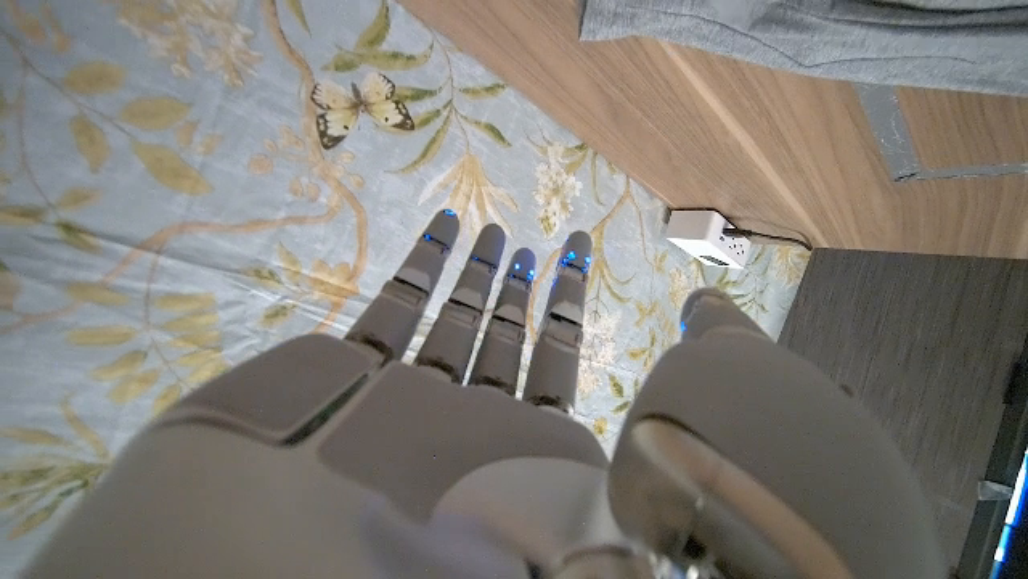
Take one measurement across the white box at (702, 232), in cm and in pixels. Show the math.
Real size: about 15.1 cm
Edge pixels: (670, 214), (747, 258)
Apparent size = sqrt((747 - 670)^2 + (258 - 214)^2) = 89 px
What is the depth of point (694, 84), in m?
0.30
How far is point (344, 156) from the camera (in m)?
0.31
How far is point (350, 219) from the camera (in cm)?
32.1
